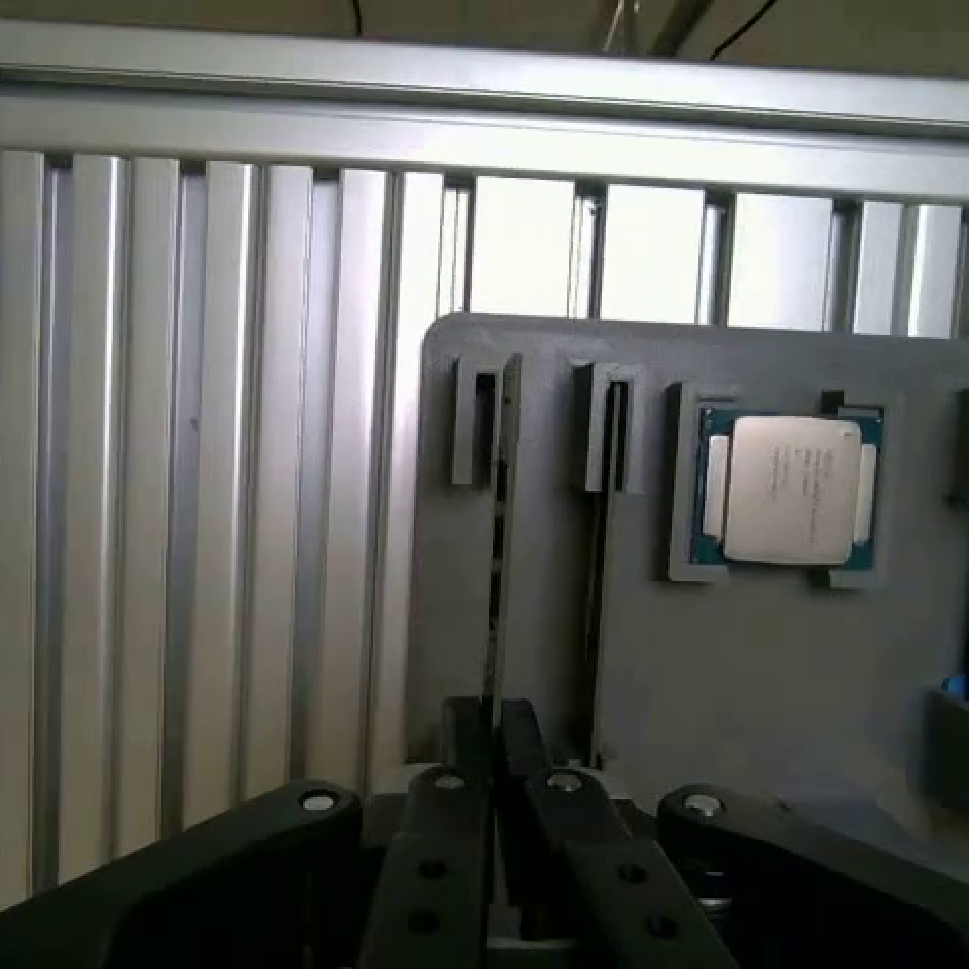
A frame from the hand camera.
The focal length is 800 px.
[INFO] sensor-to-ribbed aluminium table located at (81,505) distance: 9.5 inches.
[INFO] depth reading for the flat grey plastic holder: 9.5 inches.
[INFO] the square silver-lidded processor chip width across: 1.5 inches.
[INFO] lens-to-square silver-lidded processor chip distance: 8.8 inches.
